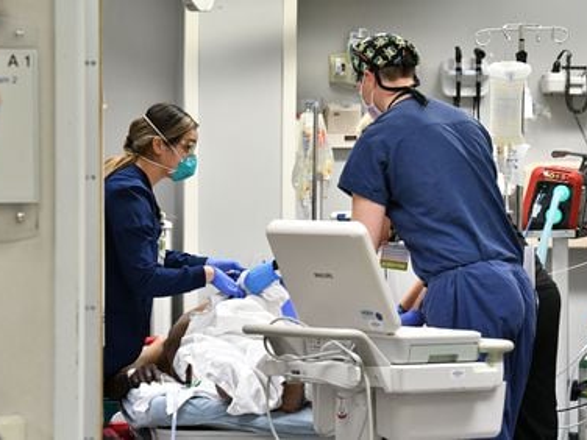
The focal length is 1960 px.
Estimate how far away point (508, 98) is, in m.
8.469
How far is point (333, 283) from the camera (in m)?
4.687
